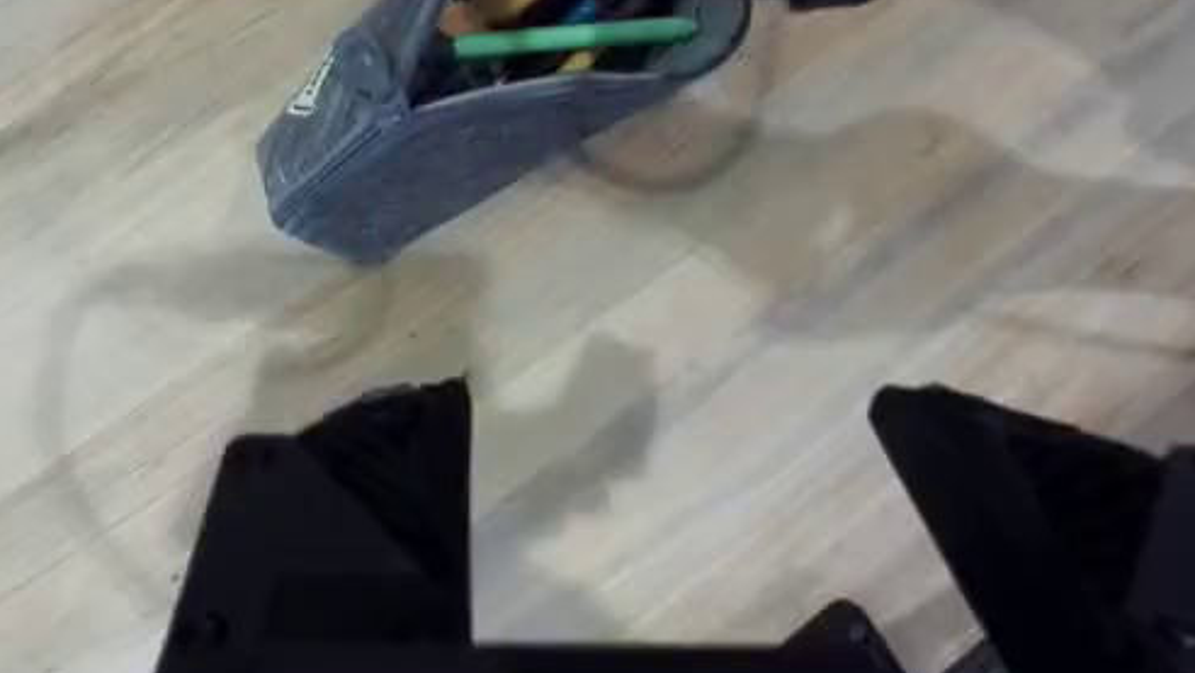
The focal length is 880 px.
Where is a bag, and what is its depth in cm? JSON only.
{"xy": [384, 159], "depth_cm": 35.0}
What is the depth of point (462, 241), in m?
0.43
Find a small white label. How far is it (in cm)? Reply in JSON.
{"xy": [302, 105], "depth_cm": 37.9}
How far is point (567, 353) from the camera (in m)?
0.44
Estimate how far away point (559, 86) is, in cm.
34.7
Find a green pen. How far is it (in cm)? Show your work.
Location: (642, 32)
Opposite edges: (452, 48), (697, 27)
Size in the image = √((697 − 452)² + (48 − 27)²) = 246 px
Actual size ≈ 11.1 cm
Depth = focal length × actual size ÷ size in the image = 880 × 11.1 ÷ 246 = 39.7 cm
